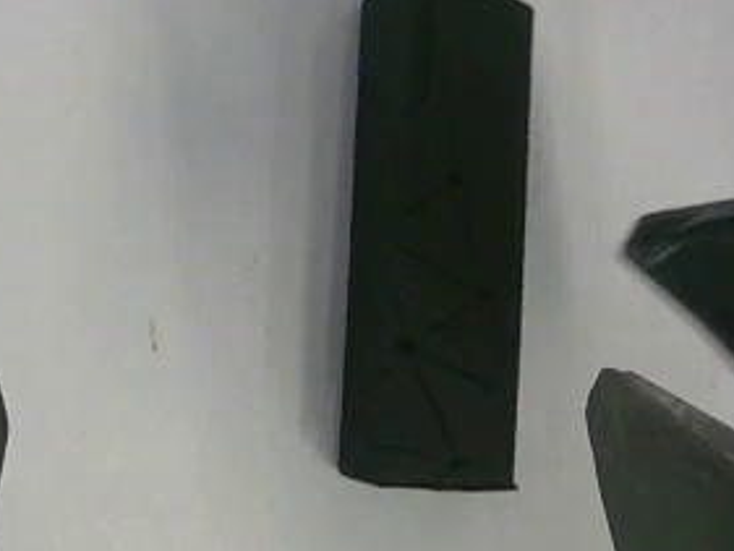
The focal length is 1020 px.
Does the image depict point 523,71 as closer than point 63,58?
No

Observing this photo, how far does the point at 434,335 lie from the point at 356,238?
0.140ft

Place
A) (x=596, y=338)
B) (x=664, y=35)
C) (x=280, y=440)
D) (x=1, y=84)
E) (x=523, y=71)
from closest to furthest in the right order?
(x=1, y=84), (x=280, y=440), (x=523, y=71), (x=596, y=338), (x=664, y=35)

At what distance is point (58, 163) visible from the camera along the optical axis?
28.4 cm

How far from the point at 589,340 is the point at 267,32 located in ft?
0.549

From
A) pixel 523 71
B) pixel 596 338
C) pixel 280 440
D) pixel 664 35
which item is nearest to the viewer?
pixel 280 440

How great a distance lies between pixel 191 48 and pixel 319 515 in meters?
0.151

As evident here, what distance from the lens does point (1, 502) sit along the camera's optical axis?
0.267m

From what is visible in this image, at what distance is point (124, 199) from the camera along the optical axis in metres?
0.294

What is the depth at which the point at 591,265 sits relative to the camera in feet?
1.295

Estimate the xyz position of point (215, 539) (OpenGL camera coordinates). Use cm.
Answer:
(-4.5, -7.8, -30.0)

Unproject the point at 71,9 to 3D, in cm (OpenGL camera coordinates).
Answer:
(-8.6, 7.7, -29.0)

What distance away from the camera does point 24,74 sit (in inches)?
11.05

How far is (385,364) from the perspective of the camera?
313mm

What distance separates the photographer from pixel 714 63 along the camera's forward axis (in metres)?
0.446

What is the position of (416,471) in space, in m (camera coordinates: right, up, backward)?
(0.014, -0.059, -0.309)

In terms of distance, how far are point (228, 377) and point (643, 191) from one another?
0.197 m

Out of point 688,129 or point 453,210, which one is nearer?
point 453,210

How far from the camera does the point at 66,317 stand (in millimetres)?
281

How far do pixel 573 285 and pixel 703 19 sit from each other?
0.472 ft

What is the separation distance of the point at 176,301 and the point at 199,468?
0.050m

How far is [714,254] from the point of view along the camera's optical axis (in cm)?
22.7

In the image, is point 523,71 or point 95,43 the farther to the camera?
point 523,71
